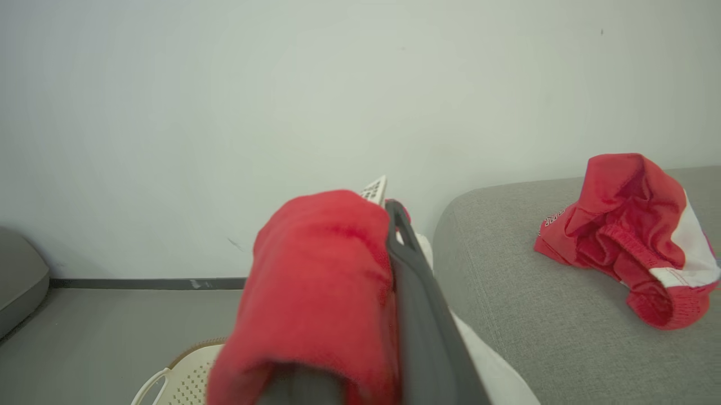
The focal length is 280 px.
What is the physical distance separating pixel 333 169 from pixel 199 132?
30.3 centimetres

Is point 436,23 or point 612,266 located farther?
point 436,23

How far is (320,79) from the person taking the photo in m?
0.52

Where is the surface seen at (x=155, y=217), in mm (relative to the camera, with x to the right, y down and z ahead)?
(-557, 54, 736)

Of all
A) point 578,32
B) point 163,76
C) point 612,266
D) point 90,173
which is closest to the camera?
point 612,266

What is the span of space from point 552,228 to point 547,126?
0.29 meters

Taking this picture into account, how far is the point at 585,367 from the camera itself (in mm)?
213

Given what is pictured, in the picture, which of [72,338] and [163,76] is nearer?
[163,76]

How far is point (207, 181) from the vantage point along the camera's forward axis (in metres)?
0.66

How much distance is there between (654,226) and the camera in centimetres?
21.9

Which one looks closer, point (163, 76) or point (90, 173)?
point (163, 76)

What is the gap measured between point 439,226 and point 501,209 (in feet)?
0.45

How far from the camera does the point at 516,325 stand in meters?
0.27

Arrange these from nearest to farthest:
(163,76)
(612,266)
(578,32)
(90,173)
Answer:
1. (612,266)
2. (578,32)
3. (163,76)
4. (90,173)

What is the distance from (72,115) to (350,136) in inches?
25.63

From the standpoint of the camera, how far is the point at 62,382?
61.6 centimetres

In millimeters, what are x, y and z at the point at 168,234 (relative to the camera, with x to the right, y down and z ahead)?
(-540, 101, 761)

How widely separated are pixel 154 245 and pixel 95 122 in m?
0.36

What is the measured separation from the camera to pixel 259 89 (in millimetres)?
536

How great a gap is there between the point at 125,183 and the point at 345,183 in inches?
22.63

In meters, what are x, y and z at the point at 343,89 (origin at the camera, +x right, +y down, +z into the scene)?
(-0.034, -0.206, 0.521)

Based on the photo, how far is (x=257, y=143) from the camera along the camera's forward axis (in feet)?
1.95

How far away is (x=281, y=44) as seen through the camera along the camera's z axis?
48.7cm
